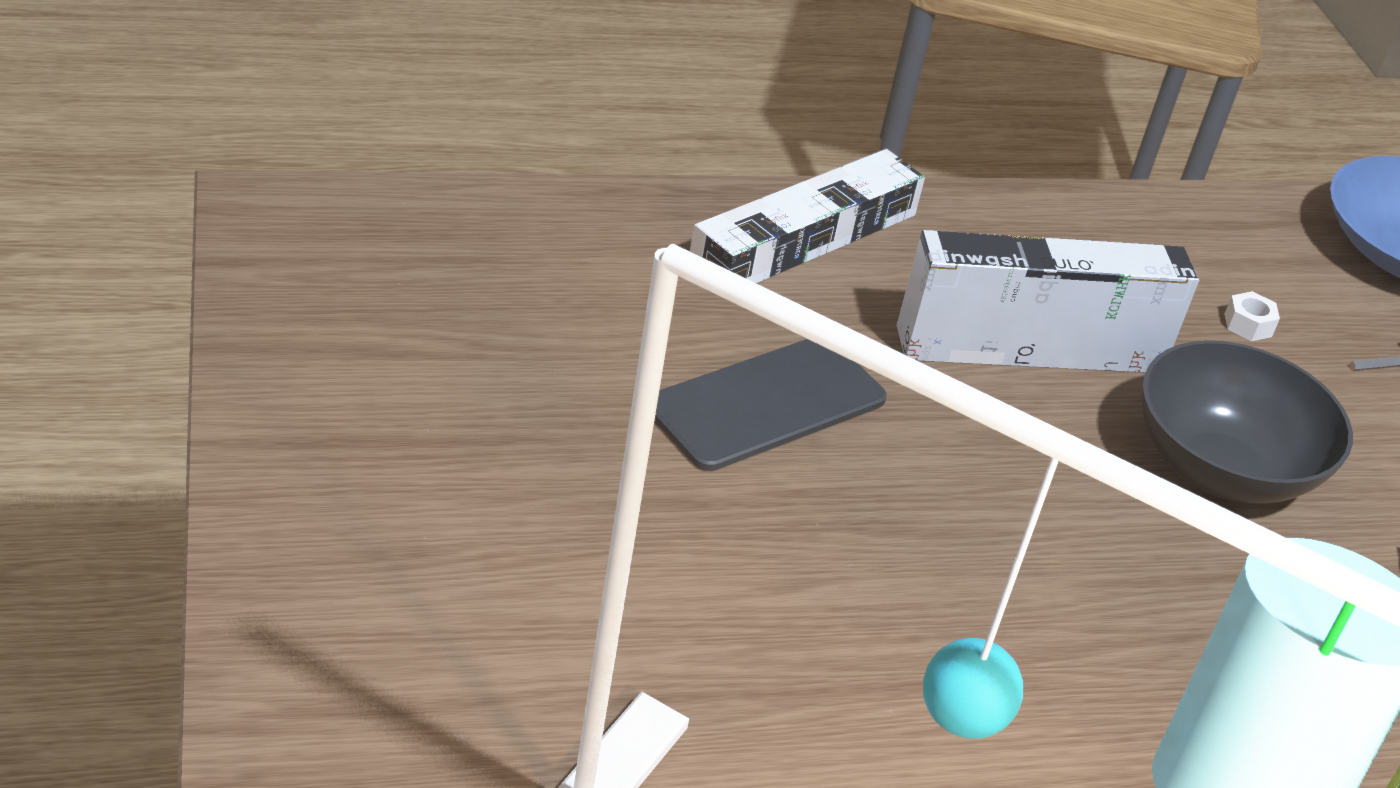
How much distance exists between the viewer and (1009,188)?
4.696ft

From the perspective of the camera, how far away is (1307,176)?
2950 mm

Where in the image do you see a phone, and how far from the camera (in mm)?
[764,403], 1190 mm

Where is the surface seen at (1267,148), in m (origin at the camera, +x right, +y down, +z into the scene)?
(0.908, -0.393, 2.998)

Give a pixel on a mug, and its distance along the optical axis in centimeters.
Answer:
[1286, 687], 66.0 centimeters

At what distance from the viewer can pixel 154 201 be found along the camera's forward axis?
2.50 meters

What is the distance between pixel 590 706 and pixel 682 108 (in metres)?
2.05

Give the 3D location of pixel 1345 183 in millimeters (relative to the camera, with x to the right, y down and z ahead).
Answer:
(500, -163, 1452)

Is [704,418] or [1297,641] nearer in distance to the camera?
[1297,641]

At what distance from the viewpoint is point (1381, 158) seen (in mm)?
1469

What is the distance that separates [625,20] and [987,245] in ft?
6.20

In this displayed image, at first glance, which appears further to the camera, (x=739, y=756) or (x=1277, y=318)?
(x=1277, y=318)

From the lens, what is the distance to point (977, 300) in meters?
1.23

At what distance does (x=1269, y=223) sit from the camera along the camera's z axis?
4.741 feet

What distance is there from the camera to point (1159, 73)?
3.13 m

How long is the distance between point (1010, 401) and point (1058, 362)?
55mm

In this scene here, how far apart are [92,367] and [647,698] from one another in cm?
144.1

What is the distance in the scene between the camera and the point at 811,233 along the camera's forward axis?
51.41 inches
